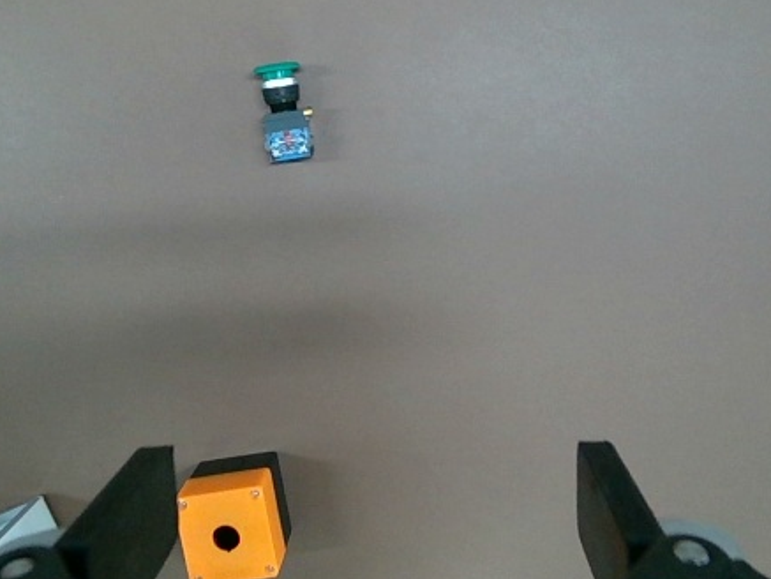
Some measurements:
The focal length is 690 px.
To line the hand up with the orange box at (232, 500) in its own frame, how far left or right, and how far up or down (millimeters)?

137mm left, then 215mm down

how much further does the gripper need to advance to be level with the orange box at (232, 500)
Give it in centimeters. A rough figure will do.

35cm

